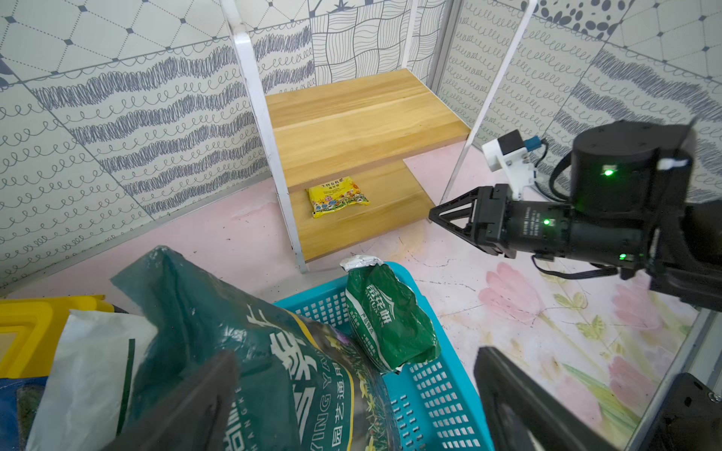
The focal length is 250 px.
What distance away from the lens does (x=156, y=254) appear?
0.137 metres

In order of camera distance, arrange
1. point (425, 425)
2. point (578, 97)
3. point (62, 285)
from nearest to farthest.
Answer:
1. point (425, 425)
2. point (62, 285)
3. point (578, 97)

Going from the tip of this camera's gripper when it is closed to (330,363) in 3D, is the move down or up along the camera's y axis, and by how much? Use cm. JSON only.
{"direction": "down", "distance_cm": 4.9}

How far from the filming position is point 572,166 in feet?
0.785

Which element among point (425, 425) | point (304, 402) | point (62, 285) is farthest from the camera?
point (62, 285)

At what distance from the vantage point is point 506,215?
295 millimetres

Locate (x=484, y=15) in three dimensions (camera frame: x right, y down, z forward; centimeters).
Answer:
(30.5, -45.6, 60.0)

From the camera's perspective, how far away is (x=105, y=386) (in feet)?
0.530

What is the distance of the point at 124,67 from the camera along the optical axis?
1.182ft

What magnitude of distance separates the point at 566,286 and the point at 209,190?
0.741 m

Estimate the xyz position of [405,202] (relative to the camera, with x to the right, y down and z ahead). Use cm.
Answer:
(9.9, -3.5, 51.7)

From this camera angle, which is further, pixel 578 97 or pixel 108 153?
pixel 578 97

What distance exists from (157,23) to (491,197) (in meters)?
0.502

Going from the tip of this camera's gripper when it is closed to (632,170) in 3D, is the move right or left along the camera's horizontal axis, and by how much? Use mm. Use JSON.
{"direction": "right", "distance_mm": 221}

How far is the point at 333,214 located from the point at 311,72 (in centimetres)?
28.8

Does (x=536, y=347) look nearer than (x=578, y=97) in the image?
Yes

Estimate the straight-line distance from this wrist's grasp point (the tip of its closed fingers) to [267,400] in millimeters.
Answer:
61

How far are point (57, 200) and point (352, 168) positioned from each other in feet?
1.621

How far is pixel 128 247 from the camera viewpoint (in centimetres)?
48.3

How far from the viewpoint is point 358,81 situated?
44.1 centimetres

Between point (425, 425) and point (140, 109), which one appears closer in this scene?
point (425, 425)

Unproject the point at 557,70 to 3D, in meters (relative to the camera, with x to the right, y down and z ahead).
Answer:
(0.419, -0.292, 0.526)

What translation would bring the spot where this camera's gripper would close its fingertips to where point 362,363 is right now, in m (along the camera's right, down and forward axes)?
(0.006, 0.090, 0.170)

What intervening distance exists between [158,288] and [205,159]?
464 mm

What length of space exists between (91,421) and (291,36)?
1.758 ft

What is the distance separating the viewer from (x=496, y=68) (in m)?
0.629

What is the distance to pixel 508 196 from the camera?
30.3 centimetres
